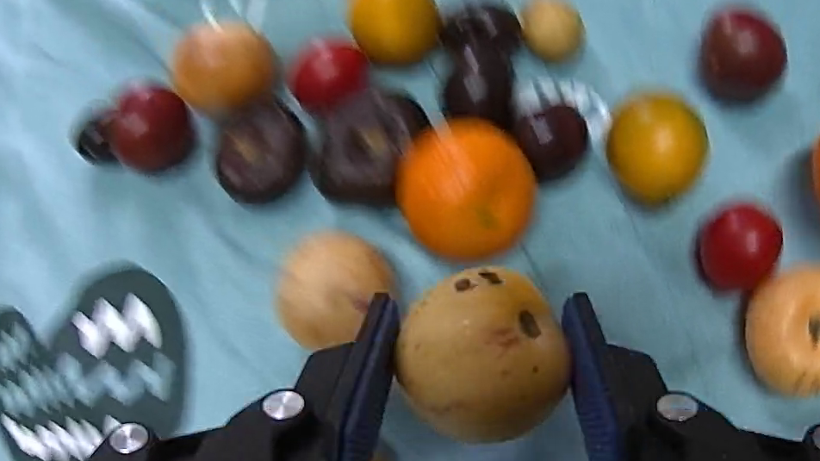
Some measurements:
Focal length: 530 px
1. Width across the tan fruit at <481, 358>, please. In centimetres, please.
3.4 cm
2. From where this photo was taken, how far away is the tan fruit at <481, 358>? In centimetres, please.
9.3 cm
